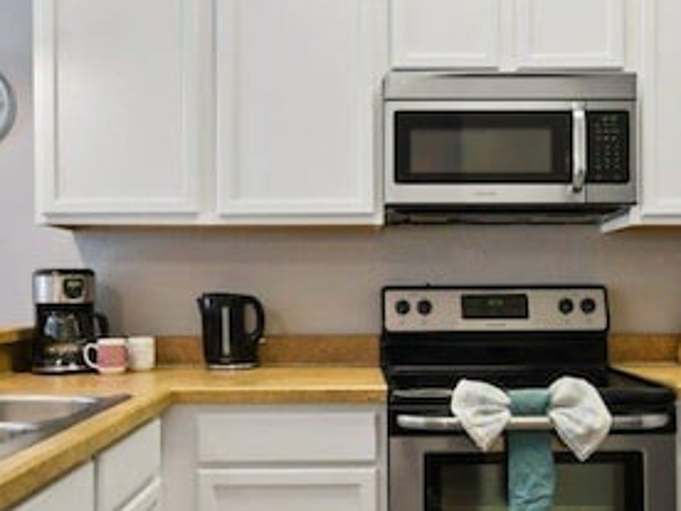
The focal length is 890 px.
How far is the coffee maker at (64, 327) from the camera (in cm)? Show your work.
Opposite edges: (69, 268), (69, 373)
Real size ≈ 30.9 cm
Size in the image = 373 - 268 = 105 px
Depth = focal length × real size / size in the image = 890 × 30.9 / 105 = 261.9 cm
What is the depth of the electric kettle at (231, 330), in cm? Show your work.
Opposite edges: (231, 292), (231, 368)
Real size ≈ 22.8 cm
Size in the image = 368 - 292 = 76 px
Depth = focal length × real size / size in the image = 890 × 22.8 / 76 = 267.0 cm
